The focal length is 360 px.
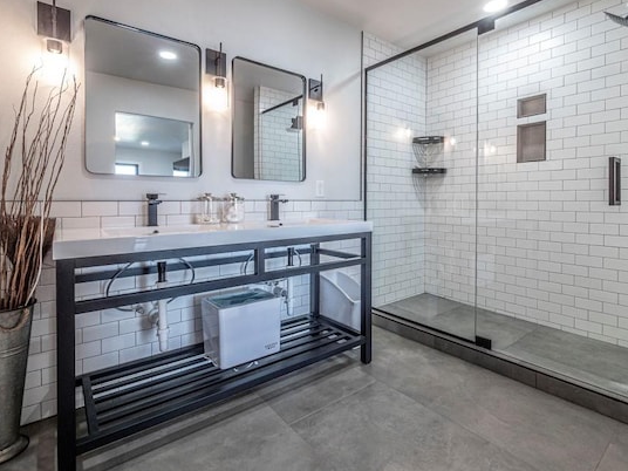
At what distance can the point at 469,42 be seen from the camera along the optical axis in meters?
3.17

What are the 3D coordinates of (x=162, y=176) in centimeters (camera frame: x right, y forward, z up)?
(-91, 211, 35)

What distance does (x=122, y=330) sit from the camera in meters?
2.02

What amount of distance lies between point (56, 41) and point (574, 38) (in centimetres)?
347

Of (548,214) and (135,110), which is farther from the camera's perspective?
(548,214)

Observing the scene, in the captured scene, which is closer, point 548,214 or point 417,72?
point 548,214

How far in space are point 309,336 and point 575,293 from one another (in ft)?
7.16

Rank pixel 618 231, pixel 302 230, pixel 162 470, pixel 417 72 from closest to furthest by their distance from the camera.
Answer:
pixel 162 470 → pixel 302 230 → pixel 618 231 → pixel 417 72

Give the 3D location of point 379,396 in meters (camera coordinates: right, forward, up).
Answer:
(0.38, 2.07, -0.94)

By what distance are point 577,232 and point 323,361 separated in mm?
2238

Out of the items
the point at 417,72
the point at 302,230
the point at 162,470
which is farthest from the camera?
the point at 417,72

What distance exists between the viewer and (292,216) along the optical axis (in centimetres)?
278

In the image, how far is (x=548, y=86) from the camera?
294 centimetres

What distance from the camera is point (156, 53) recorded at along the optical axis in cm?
209

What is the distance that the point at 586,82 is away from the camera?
8.90 feet

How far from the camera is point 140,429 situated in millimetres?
1526

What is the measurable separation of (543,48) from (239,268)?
304cm

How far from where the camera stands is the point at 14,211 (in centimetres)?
167

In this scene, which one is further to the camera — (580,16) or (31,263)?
(580,16)

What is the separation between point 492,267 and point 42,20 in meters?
3.58

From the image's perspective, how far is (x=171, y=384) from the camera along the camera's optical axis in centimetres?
184

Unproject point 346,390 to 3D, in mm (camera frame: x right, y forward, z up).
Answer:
(192, 2126, -929)

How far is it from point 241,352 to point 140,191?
1.09 m
